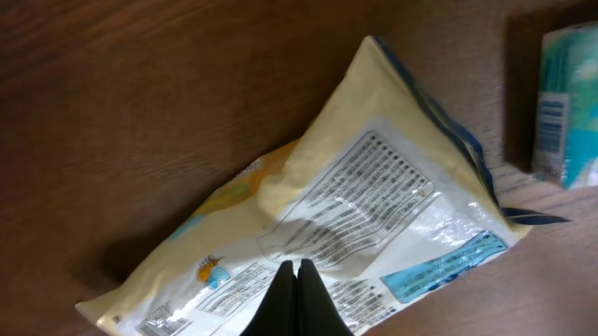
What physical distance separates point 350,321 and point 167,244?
113 mm

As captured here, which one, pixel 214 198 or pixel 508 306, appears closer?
pixel 214 198

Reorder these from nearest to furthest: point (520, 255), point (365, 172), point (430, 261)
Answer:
point (365, 172), point (430, 261), point (520, 255)

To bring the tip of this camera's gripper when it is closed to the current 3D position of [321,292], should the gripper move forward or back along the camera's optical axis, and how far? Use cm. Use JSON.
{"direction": "back", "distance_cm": 2.4}

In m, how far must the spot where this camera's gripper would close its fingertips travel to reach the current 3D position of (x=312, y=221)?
0.05

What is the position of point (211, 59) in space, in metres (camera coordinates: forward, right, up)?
(0.148, -0.043, 0.054)

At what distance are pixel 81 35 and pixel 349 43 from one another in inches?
5.08

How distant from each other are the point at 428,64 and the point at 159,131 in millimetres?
142

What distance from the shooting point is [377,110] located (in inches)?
4.88

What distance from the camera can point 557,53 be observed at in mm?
138

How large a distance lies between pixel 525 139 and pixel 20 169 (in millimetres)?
277

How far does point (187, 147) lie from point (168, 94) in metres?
0.03

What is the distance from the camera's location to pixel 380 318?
0.18m

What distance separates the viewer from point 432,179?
13.3 centimetres

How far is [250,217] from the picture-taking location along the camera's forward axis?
0.15m

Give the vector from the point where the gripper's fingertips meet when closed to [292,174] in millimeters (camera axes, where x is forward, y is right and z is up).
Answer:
(41, -2, 31)

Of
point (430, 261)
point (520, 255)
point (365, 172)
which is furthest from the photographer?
point (520, 255)

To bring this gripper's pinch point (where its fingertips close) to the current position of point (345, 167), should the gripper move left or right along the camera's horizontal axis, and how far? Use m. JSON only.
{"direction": "right", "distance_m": 0.021}

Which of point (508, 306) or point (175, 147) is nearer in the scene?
point (175, 147)

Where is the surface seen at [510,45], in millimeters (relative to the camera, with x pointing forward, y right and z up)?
(148, 104, 61)

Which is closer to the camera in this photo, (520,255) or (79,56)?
(79,56)

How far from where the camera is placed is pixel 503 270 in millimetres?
191

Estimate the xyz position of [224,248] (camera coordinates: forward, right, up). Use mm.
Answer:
(151, -38, -40)

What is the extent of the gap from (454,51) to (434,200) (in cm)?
7.5

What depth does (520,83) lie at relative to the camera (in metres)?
0.15

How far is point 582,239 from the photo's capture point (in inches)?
7.26

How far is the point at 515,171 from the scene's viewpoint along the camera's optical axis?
6.68 inches
